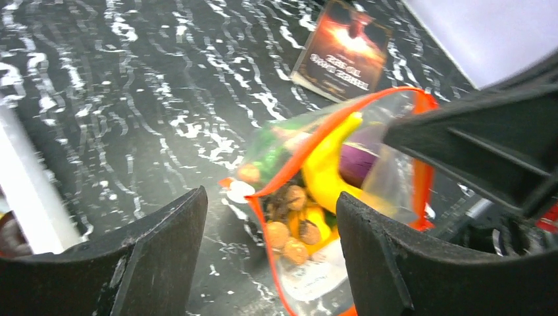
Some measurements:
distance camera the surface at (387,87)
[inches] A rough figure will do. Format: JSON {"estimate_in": 20}
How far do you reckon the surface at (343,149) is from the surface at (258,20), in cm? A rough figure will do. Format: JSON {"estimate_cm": 36}
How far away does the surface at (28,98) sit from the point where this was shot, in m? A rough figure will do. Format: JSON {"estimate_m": 0.39}
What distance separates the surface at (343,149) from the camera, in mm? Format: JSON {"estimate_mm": 249}
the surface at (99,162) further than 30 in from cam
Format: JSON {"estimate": false}
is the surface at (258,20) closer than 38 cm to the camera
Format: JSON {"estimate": false}
